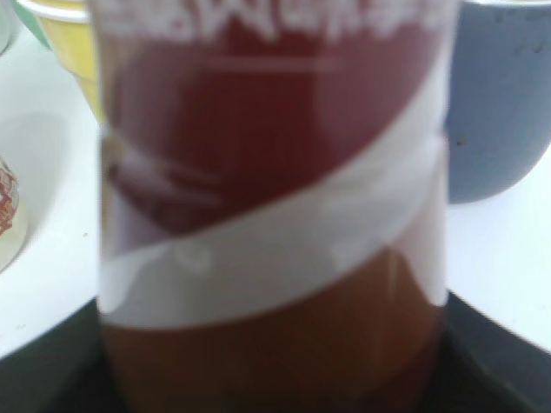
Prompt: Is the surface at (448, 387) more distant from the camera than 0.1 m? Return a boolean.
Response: false

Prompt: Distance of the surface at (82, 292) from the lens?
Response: 0.150 m

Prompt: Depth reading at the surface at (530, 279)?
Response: 0.152 m

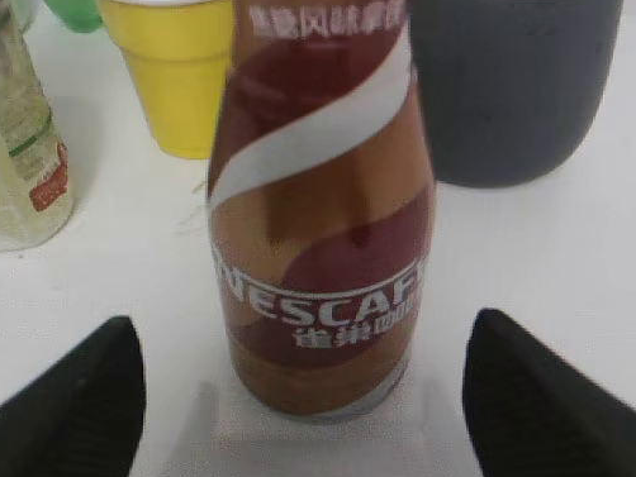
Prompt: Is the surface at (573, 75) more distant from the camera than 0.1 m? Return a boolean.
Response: true

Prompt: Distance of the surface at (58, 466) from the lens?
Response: 0.084 m

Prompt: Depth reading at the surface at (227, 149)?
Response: 0.126 m

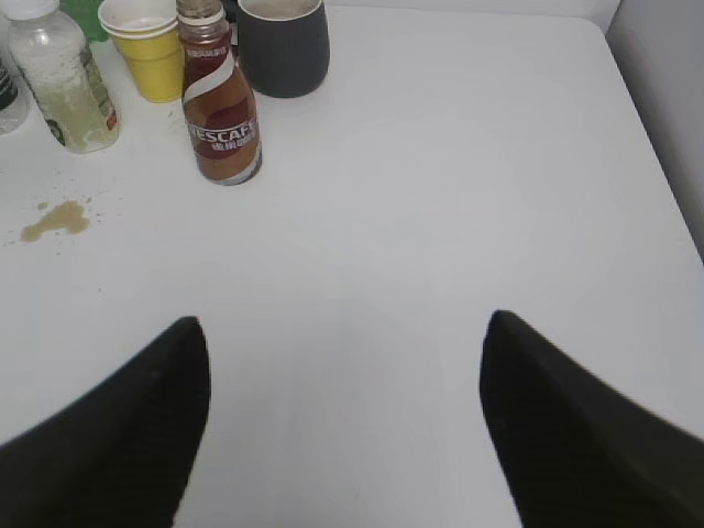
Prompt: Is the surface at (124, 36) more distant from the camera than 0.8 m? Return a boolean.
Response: false

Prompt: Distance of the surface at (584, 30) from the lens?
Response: 0.621 m

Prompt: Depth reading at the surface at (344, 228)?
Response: 0.436 m

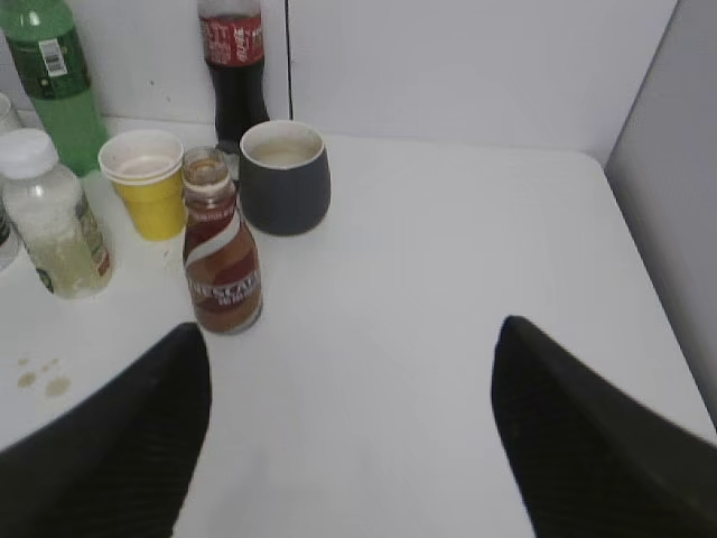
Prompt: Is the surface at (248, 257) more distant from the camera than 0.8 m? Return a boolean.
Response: false

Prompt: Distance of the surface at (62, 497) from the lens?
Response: 0.063 m

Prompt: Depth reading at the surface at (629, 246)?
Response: 0.549 m

